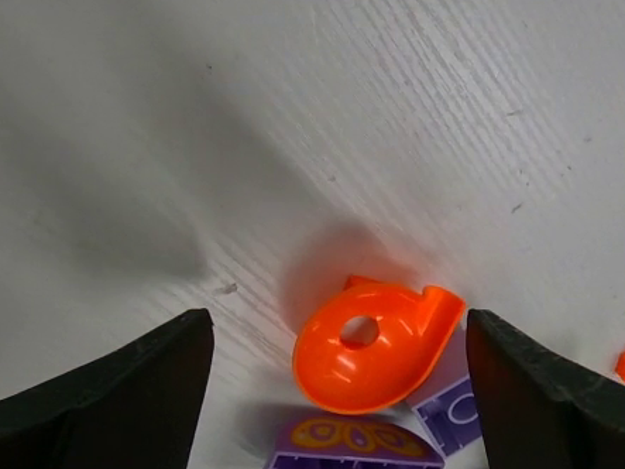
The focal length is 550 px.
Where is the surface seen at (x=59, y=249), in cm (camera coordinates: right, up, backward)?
(-6.7, -0.4, -15.2)

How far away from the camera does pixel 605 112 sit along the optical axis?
16.8cm

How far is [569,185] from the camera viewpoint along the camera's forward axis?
0.579 feet

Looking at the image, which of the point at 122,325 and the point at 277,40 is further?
the point at 122,325

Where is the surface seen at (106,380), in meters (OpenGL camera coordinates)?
(-0.035, -0.025, -0.097)

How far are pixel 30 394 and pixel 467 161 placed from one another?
12.8 centimetres

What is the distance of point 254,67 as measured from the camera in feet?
0.467

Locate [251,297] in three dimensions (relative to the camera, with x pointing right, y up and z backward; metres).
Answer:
(-0.018, -0.019, -0.170)

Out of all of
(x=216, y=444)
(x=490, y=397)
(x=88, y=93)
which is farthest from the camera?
(x=216, y=444)

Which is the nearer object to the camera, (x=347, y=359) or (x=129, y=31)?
(x=129, y=31)

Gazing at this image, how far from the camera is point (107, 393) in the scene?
0.300 ft

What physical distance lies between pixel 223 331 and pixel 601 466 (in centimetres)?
12.7

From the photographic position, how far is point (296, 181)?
0.516 ft

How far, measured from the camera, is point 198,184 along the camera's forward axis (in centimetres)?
15.2

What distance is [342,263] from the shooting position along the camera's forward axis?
0.172 meters

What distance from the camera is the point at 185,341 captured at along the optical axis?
130mm

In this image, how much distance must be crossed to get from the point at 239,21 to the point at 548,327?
151 mm

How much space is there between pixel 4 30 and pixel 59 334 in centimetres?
8.1

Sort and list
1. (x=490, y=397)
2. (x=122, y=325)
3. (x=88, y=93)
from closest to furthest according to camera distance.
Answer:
(x=490, y=397), (x=88, y=93), (x=122, y=325)

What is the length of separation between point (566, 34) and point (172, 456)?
0.151m

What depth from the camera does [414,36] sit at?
0.147 metres

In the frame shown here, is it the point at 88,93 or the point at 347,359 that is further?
the point at 347,359

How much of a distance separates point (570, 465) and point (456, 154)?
0.354 feet
